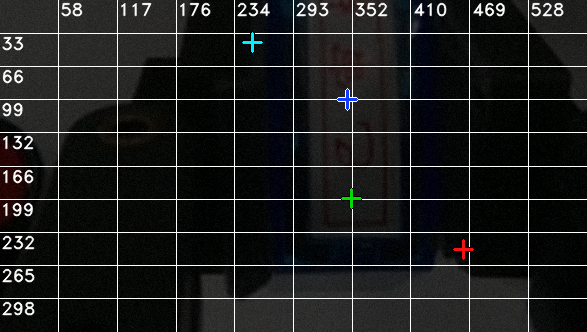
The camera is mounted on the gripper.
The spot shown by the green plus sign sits 10.0 cm from the camera.
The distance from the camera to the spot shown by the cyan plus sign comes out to 9.1 cm.
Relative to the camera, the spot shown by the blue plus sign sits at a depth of 9.9 cm.
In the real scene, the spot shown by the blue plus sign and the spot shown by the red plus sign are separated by 2.4 cm, point to point.
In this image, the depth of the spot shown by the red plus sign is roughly 9.5 cm.
